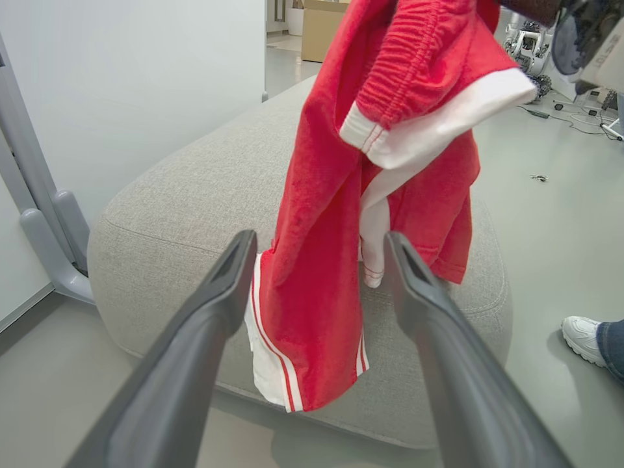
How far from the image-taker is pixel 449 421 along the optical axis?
0.204ft

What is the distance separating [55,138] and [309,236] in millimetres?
623

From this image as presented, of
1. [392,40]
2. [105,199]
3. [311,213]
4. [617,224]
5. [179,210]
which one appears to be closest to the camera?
[392,40]

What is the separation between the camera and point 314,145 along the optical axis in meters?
0.154

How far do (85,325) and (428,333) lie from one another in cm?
74.7

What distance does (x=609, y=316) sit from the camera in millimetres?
834

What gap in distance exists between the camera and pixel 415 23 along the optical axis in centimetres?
12.8

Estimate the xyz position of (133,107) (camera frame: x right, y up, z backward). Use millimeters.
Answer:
(-407, 290, -708)

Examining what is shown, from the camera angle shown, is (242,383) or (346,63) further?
(242,383)

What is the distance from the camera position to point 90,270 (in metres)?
0.419

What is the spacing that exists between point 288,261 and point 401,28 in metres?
0.127

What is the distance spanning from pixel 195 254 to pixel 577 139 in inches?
117.61

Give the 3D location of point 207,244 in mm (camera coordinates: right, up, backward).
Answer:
(-118, -12, -363)

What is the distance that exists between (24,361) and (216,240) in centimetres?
50.1

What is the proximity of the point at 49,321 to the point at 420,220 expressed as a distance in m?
0.751

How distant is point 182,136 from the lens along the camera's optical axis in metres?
0.899

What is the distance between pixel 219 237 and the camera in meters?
0.366

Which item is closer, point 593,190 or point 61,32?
point 61,32

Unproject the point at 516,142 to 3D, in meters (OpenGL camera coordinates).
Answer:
(1.403, 0.627, -2.124)

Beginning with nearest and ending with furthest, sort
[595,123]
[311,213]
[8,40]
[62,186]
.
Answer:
[311,213], [8,40], [62,186], [595,123]

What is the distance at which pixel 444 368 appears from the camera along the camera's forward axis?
0.066 m

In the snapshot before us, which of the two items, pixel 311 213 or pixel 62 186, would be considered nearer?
pixel 311 213

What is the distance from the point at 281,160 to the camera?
18.79 inches
